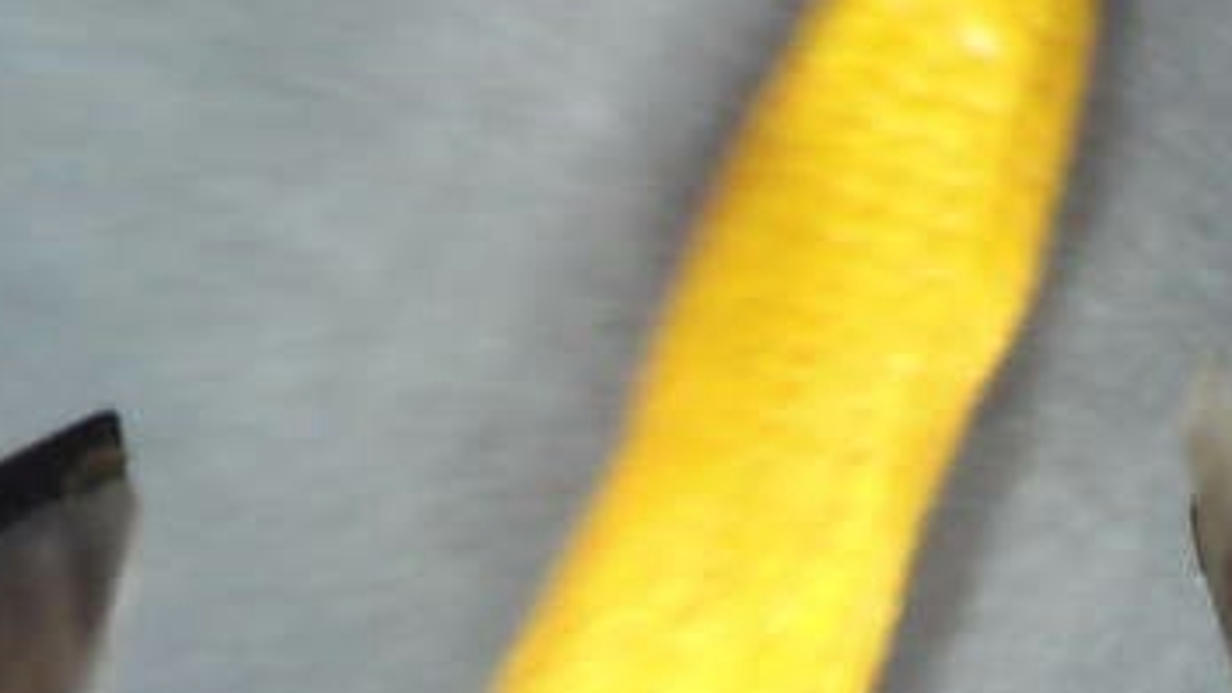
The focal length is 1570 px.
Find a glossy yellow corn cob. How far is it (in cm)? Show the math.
Pixel: (691, 673)
Edge pixels: (641, 376), (932, 489)
Size in pixels = √((932 - 641)² + (489 - 376)²) = 312 px
Actual size ≈ 3.7 cm
Depth = focal length · actual size / size in pixels = 1570 · 3.7 / 312 = 18.6 cm
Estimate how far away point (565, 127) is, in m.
0.210
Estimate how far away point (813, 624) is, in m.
0.177
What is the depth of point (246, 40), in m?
0.216
